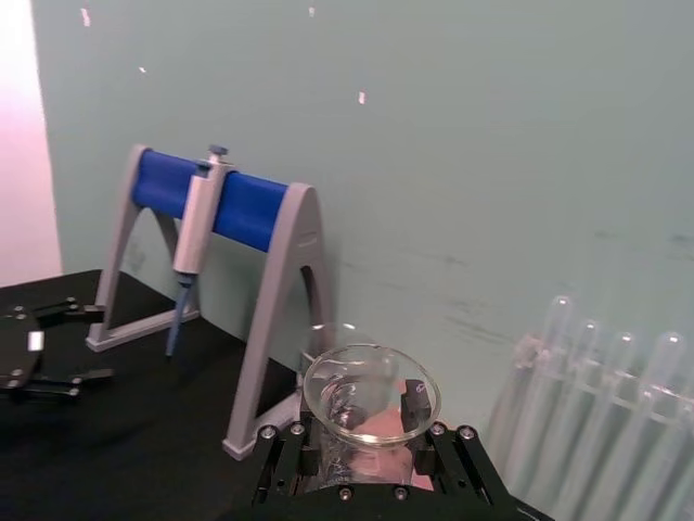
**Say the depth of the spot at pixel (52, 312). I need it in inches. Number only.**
15.3

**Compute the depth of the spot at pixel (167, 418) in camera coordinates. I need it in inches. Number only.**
18.6

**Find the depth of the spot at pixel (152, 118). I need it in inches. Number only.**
26.9

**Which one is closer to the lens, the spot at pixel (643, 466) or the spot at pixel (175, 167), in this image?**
spot at pixel (643, 466)

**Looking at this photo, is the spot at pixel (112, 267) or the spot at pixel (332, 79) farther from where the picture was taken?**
spot at pixel (112, 267)

